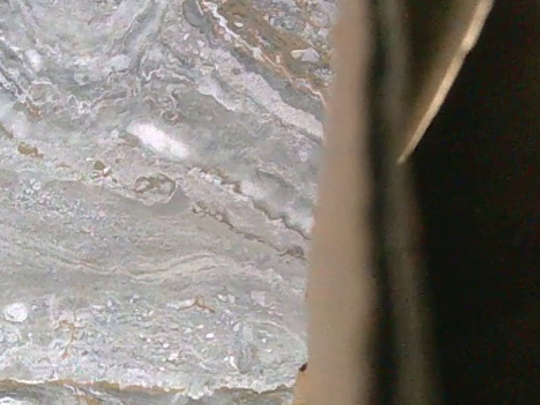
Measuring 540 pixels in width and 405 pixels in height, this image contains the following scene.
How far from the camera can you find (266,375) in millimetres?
309

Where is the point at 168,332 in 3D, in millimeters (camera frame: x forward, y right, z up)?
(296, -56, -72)

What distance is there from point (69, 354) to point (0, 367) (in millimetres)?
33

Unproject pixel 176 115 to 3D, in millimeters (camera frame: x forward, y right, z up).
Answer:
(296, -50, 47)

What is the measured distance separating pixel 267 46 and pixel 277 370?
0.188 metres

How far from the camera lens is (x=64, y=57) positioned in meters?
0.282

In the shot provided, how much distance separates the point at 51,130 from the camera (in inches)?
11.08

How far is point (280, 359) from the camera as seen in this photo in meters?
0.311

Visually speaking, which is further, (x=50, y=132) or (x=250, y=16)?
(x=250, y=16)

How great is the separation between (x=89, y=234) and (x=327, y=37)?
174 millimetres

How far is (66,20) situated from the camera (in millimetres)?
282

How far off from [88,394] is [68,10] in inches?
7.88

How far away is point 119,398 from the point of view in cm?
29.0

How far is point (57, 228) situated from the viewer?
0.283m

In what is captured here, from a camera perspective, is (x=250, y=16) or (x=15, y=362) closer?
(x=15, y=362)

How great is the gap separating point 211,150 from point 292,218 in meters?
0.060

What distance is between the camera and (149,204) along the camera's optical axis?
0.293m

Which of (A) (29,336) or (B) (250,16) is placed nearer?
(A) (29,336)

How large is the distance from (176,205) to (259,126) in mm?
65

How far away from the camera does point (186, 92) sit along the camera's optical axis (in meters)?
0.297

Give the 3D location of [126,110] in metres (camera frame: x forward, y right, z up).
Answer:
(0.290, -0.075, 0.048)
